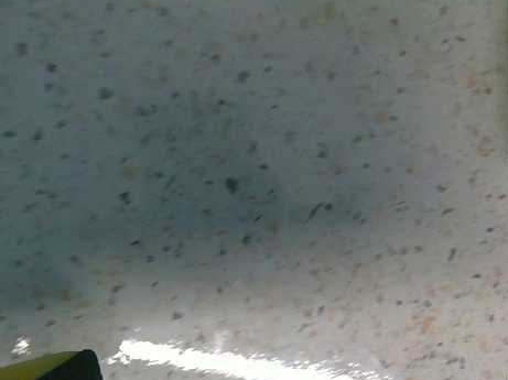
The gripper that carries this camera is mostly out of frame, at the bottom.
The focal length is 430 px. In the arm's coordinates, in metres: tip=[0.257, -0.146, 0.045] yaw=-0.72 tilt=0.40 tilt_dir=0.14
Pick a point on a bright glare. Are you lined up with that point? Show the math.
Bright glare: pixel (273, 372)
Going straight down, the gripper lands at: (274, 315)
Gap right in the image ≈ 0.000 m
Gap up in the image ≈ -0.018 m
Image right, in the arm's axes = (cos(yaw), sin(yaw)) = (cos(-0.72), sin(-0.72)) = (0.752, -0.659)
Image up, in the arm's axes = (-sin(yaw), cos(yaw)) = (0.659, 0.752)
Move = gap right · image right + gap up · image up = 0.000 · (0.752, -0.659) + (-0.018) · (0.659, 0.752) = (-0.012, -0.014) m
New position = tip + move = (0.257, -0.146) + (-0.012, -0.014) = (0.245, -0.160) m
Length of the move = √((-0.012)² + (-0.014)²) = 0.018 m
Lined up (within 0.02 m)? 0.018 < 0.02, so yes
